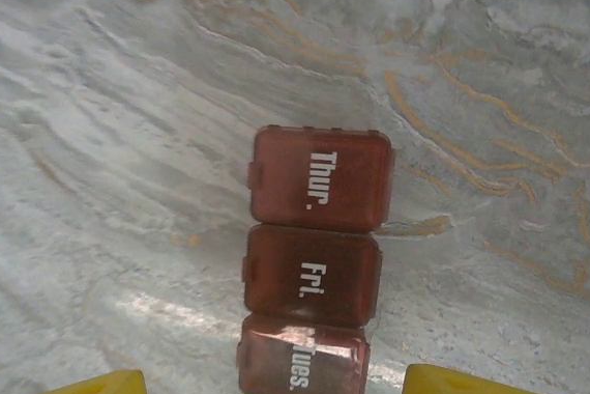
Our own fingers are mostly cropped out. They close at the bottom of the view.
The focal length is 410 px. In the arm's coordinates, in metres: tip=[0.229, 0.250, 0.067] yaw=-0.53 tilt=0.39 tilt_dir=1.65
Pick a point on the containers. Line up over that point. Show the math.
Containers: pixel (316, 266)
Spot straight below the gripper: (297, 337)
Offset right in the image ≈ 0.006 m
Offset up in the image ≈ 0.022 m
Image right, in the arm's axes = (cos(yaw), sin(yaw)) = (cos(-0.53), sin(-0.53)) = (0.863, -0.506)
Image up, in the arm's axes = (-sin(yaw), cos(yaw)) = (0.506, 0.863)
Move = offset right × image right + offset up × image up = 0.006 × (0.863, -0.506) + 0.022 × (0.506, 0.863) = (0.016, 0.016) m
Target = tip + move = (0.229, 0.250) + (0.016, 0.016) = (0.245, 0.266) m
Distance to move = √(0.016² + 0.016²) = 0.023 m
Lined up to begin with (within 0.02 m)? 0.023 ≥ 0.02, so no
